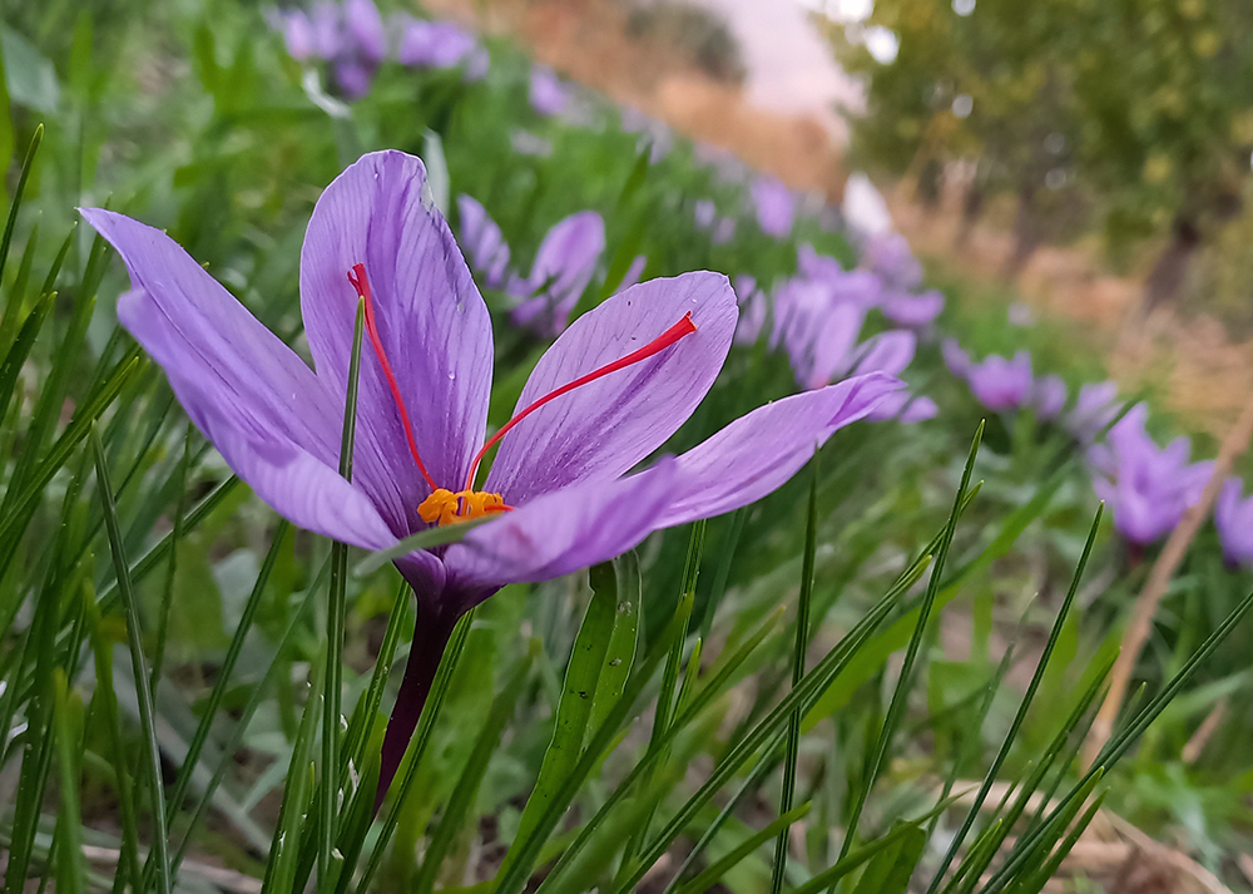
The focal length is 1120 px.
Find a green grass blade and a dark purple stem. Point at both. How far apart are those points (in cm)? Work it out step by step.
Green grass blade: pixel (909, 656), depth ≈ 10.4 cm
Dark purple stem: pixel (412, 694), depth ≈ 9.5 cm
Offset across the image ≈ 4.4 cm
Depth offset = 10.4 - 9.5 = 0.9 cm
Distance = sqrt(offset across the image^2 + depth offset^2) = sqrt(4.4^2 + 0.9^2) = 4.5 cm
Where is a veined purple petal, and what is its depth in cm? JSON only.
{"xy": [406, 321], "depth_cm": 10.8}
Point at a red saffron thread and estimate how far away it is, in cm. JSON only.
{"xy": [588, 379], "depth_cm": 10.3}
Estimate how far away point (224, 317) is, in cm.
9.1
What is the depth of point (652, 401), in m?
0.107
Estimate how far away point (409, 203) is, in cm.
10.6
